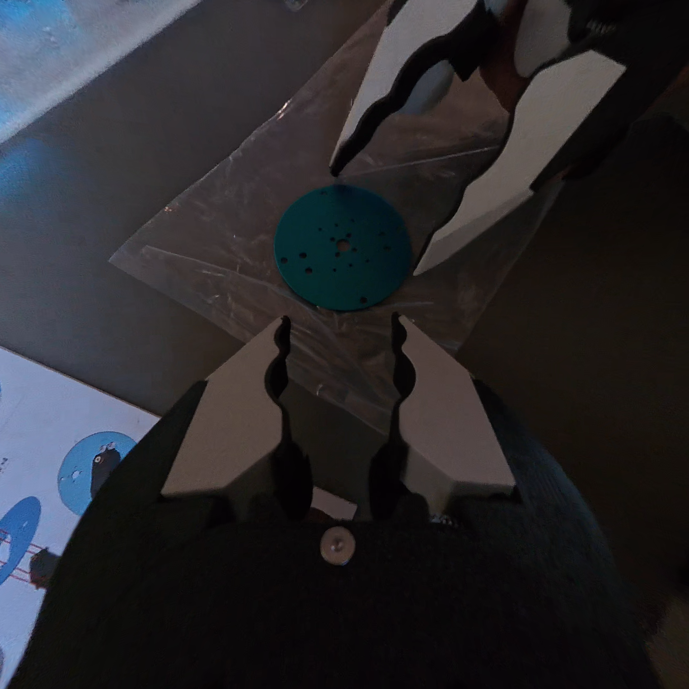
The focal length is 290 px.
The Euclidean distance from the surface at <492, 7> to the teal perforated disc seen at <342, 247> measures 11.7 centimetres.
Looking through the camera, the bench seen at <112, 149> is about 17.2 centimetres away.
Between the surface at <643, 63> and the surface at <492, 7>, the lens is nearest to the surface at <643, 63>.
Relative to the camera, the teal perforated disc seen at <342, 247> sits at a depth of 17.0 centimetres.
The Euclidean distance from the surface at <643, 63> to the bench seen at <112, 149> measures 25.0 centimetres.
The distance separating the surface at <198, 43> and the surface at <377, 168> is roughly 14.5 centimetres.
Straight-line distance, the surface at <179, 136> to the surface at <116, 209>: 5.9 centimetres.
